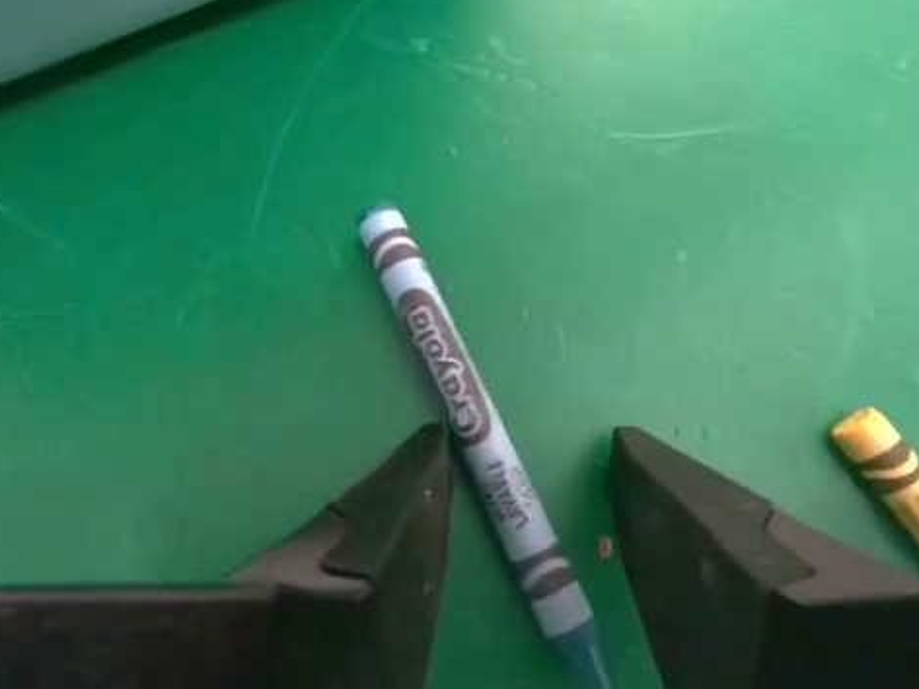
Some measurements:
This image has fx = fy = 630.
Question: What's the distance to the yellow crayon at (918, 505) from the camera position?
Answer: Depth: 9.6 cm.

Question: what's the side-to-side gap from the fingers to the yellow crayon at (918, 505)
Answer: About 5.8 cm to the right, I think.

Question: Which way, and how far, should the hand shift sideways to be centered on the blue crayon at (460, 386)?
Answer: Looks like 1.2 cm to the left.

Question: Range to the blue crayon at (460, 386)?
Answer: Around 10.2 cm.

